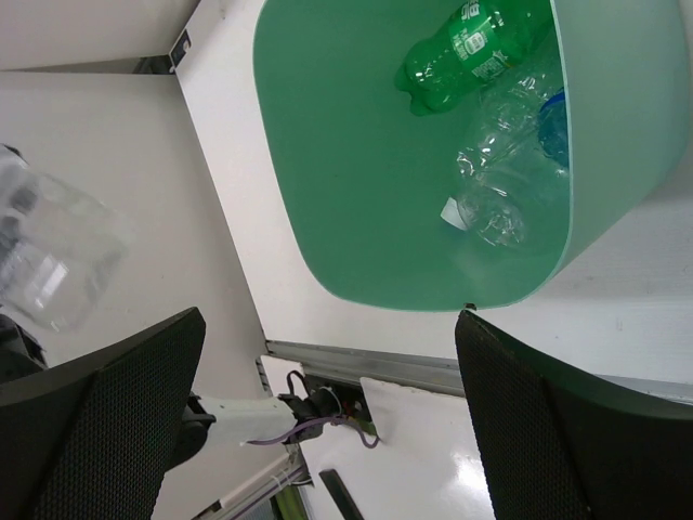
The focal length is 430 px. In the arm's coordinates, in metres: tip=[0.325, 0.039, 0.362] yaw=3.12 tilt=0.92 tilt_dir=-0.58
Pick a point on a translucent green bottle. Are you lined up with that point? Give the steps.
Translucent green bottle: pixel (471, 49)
Where the gripper would land if it went straight down: (643, 170)
Offset right in the image ≈ -0.099 m
Offset up in the image ≈ 0.090 m
Image right, in the arm's axes = (cos(yaw), sin(yaw)) = (cos(3.12), sin(3.12)) = (-1.000, 0.022)
Image up, in the arm's axes = (-sin(yaw), cos(yaw)) = (-0.022, -1.000)
Move = offset right × image right + offset up × image up = -0.099 × (-1.000, 0.022) + 0.090 × (-0.022, -1.000) = (0.097, -0.092) m
Target = tip + move = (0.325, 0.039) + (0.097, -0.092) = (0.422, -0.053) m
Distance to move = √(0.097² + (-0.092)²) = 0.134 m
Lined up (within 0.02 m)? 0.134 ≥ 0.02, so no
